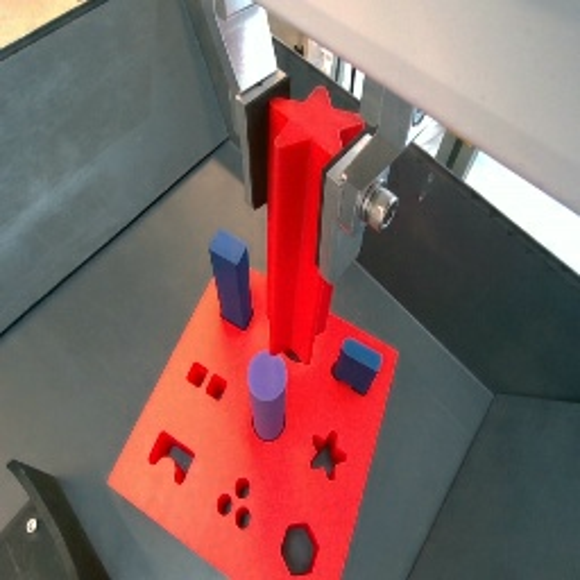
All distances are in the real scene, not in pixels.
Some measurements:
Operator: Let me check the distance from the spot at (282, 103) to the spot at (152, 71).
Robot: ~48.0 cm
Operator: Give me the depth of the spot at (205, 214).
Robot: ~53.6 cm
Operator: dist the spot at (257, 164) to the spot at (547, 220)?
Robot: ~92.1 cm
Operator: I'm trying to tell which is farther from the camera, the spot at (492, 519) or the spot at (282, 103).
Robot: The spot at (492, 519)
